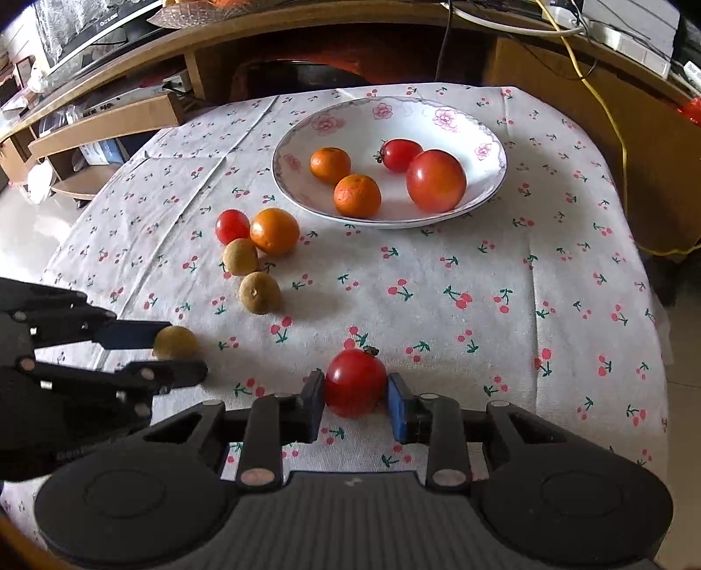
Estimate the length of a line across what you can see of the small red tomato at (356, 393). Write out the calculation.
Real size ≈ 3.1 cm
Endpoints: (356, 349), (356, 417)
Apparent size = 417 − 349 = 68 px
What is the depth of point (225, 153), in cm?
30.8
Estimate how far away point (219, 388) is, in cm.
17.9
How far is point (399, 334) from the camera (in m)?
0.186
